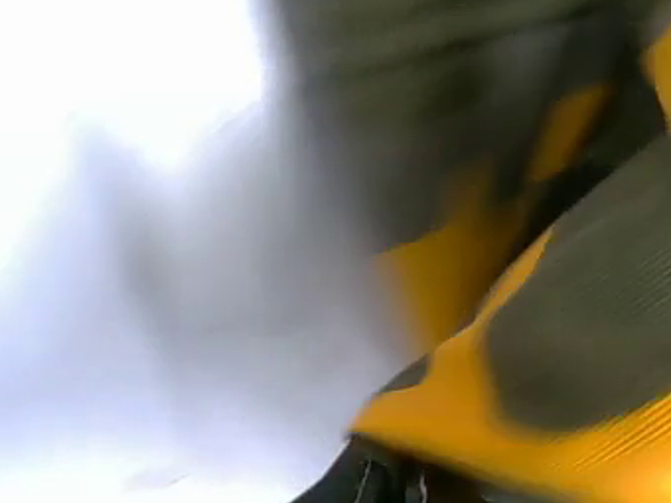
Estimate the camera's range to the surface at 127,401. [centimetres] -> 19.0
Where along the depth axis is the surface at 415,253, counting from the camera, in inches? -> 7.9
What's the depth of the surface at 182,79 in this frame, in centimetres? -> 17.6
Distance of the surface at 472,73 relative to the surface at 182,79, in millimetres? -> 68
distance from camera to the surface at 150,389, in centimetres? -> 19.1
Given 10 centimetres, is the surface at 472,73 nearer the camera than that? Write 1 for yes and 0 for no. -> 0
